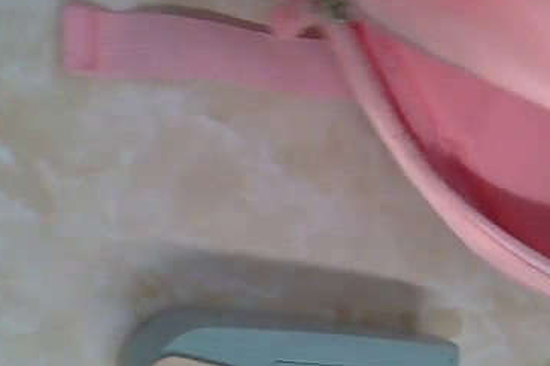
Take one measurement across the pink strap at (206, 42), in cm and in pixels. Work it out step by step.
Physical size ≈ 2.8 cm
Endpoints: (203, 81), (209, 13)
Apparent size = √((209 − 203)² + (81 − 13)²) = 68 px
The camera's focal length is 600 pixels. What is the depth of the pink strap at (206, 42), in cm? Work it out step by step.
Depth = focal length × physical size / apparent size = 600 × 2.8 / 68 = 24.7 cm
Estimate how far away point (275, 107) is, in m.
0.260
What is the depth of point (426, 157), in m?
0.245
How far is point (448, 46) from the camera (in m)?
0.180
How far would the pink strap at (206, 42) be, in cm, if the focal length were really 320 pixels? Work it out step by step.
Depth = focal length × physical size / apparent size = 320 × 2.8 / 68 = 13.2 cm
